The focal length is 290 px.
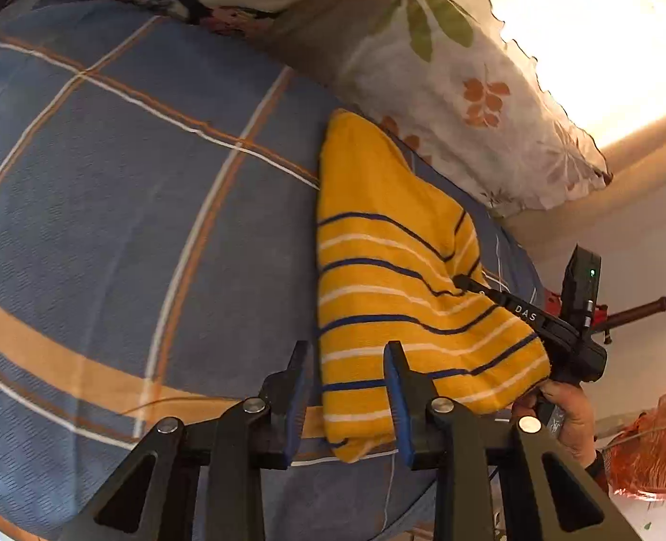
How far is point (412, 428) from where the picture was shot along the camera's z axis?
71mm

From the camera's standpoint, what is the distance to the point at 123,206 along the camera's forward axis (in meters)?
0.16

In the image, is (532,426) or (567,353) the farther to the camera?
(567,353)

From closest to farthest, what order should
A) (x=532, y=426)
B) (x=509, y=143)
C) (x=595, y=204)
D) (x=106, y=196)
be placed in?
(x=532, y=426)
(x=106, y=196)
(x=509, y=143)
(x=595, y=204)

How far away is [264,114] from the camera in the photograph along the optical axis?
25.2 centimetres

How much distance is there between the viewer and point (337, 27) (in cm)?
28.4

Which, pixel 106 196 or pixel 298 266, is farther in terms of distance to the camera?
pixel 298 266

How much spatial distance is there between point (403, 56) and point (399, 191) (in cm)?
18.2

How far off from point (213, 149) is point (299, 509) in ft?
0.95

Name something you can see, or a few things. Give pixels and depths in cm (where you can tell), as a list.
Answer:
- leaf-print pillow (470, 96): 28.6 cm
- orange plastic bag (661, 452)
- yellow striped sweater (385, 295): 20.2 cm
- bed (114, 191): 16.0 cm

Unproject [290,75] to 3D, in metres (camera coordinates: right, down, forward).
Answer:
(-0.054, -0.237, 0.295)

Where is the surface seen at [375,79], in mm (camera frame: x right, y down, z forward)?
(51, -249, 319)

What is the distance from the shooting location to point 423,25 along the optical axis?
0.22 metres

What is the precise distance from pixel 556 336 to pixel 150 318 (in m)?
0.30

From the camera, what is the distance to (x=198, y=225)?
0.19 meters

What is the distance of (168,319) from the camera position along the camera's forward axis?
164 mm

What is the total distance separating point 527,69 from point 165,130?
16.68 inches

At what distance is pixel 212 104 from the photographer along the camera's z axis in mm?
222
